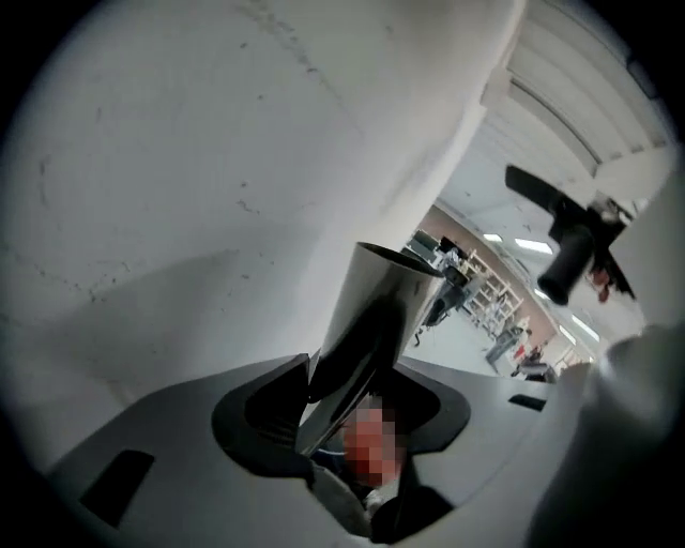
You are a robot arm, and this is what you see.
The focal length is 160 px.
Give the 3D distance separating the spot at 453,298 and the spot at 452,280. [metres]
That's roughly 0.227 metres.
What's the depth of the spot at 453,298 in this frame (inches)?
Around 70.2 inches.
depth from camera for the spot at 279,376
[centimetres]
The camera is 7.1 centimetres from the spot at 279,376.
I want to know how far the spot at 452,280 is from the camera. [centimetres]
Estimated at 174.2 centimetres.
